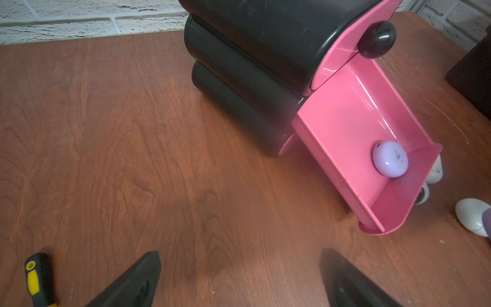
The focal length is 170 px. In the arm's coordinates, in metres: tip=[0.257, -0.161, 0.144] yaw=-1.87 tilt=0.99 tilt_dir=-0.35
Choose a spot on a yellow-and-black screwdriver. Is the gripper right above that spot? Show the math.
Yellow-and-black screwdriver: pixel (40, 261)
Going straight down, the gripper lands at: (234, 258)
Gap right in the picture: about -0.214 m
Gap up in the picture: about -0.001 m
Picture right, in the arm's axes = (cos(yaw), sin(yaw)) = (cos(-1.87), sin(-1.87)) = (-0.295, -0.956)
Picture up, in the arm's axes = (-sin(yaw), cos(yaw)) = (0.956, -0.295)
Move = gap right * picture right + gap up * picture up = -0.214 * (-0.295, -0.956) + (-0.001) * (0.956, -0.295) = (0.062, 0.205) m
New position = tip + move = (0.257, -0.161) + (0.062, 0.205) = (0.319, 0.044) m
Length of the move = sqrt(0.062^2 + 0.205^2) = 0.214 m
Lined up (within 0.02 m)? 0.214 >= 0.02, so no
